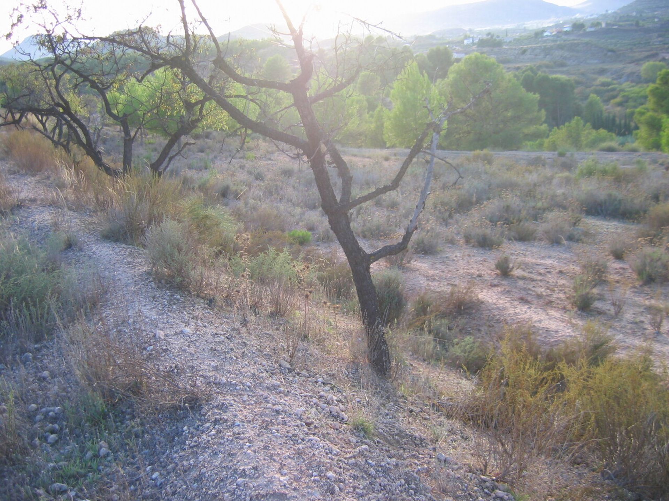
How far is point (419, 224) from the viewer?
12109 mm

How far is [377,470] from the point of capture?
9.20 ft

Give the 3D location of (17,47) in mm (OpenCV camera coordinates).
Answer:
(-5916, -3798, 8828)

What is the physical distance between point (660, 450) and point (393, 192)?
12.7 metres

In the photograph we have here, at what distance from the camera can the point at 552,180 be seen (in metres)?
17.6

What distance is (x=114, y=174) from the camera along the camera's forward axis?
8836mm

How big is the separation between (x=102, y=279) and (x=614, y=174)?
1848 cm

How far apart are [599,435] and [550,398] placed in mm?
426

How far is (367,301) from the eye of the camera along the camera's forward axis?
487cm

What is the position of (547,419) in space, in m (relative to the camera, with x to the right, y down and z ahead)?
(1.56, 1.24, 3.47)

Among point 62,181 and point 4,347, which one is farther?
point 62,181

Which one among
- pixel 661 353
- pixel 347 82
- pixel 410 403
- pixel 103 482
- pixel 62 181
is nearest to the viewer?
pixel 103 482

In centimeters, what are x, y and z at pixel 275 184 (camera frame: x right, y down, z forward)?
(-199, -224, 1603)

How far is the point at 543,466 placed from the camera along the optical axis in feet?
10.4

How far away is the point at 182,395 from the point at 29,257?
2.81 metres

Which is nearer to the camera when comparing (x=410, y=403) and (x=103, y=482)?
(x=103, y=482)

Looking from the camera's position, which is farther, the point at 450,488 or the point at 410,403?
the point at 410,403

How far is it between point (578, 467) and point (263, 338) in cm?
268

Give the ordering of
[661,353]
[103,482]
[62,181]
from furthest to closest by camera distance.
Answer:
[62,181], [661,353], [103,482]

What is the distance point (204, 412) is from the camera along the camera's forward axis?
3.01 m

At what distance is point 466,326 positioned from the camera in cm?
734

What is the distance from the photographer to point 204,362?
3.58 m

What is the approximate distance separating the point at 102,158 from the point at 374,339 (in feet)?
29.7
